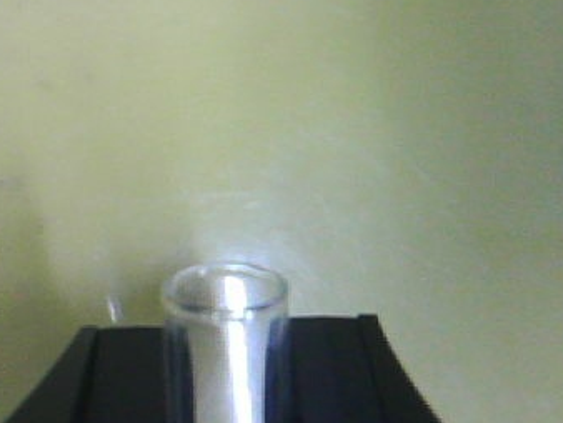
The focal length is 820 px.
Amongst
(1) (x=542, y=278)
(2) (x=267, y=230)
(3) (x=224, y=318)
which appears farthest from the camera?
(1) (x=542, y=278)

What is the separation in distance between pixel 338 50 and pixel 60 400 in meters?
0.103

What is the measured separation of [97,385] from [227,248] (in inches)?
2.43

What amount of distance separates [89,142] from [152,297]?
32mm

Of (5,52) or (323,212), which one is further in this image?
(323,212)

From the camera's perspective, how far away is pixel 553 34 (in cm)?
19.6

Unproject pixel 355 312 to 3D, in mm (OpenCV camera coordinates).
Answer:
(15, 21, 173)

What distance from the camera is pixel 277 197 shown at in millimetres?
166

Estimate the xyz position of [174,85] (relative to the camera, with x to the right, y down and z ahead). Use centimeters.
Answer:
(-2.1, -2.4, 15.8)

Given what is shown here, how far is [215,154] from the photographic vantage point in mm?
161

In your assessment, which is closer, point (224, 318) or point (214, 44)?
point (224, 318)

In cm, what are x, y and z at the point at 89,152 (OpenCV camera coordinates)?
(-3.6, -1.1, 15.1)

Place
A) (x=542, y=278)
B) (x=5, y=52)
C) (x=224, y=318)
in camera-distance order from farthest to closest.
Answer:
(x=542, y=278) → (x=5, y=52) → (x=224, y=318)

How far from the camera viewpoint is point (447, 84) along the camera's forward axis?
0.603 feet

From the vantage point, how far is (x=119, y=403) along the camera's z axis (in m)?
0.099

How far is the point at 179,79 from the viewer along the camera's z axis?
0.158 m

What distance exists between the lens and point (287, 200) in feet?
0.549

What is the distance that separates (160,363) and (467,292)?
0.097 meters

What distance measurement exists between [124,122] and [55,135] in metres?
0.013

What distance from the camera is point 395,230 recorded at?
178 mm

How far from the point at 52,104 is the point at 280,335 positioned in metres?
0.067

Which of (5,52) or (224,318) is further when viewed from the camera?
(5,52)

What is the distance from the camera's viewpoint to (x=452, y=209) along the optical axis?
0.184 m
